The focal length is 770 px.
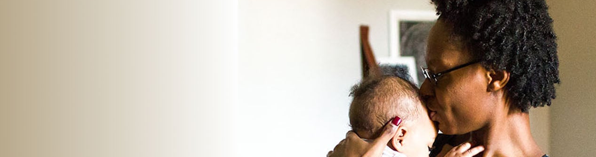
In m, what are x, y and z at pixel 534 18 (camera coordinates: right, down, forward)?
(0.39, -0.10, 1.26)

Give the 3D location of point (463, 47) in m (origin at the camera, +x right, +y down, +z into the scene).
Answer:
(0.28, -0.05, 1.29)

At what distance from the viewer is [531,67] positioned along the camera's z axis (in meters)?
1.27

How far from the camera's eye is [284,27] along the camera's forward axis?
11.9 ft

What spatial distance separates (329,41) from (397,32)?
0.38 meters

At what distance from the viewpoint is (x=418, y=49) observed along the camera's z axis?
3980 millimetres

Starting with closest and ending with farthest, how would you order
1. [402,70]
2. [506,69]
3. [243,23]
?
[506,69] < [402,70] < [243,23]

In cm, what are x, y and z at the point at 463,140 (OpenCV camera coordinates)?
(31, 12, 145)

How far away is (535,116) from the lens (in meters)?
4.15

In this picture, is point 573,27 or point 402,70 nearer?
point 402,70

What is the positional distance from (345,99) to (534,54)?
254 cm

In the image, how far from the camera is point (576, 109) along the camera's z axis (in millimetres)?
3955

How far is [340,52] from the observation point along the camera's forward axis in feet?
12.4

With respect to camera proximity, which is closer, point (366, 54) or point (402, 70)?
point (402, 70)

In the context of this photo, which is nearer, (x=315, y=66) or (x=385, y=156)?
(x=385, y=156)

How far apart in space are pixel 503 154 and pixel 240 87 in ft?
7.56

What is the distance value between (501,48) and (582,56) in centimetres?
286

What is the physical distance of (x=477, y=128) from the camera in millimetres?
1343

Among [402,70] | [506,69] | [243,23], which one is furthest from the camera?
[243,23]

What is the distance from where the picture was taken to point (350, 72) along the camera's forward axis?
12.5 ft

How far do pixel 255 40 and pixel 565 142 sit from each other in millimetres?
1781

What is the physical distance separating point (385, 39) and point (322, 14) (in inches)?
14.6

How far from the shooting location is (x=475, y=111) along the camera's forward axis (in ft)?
4.30
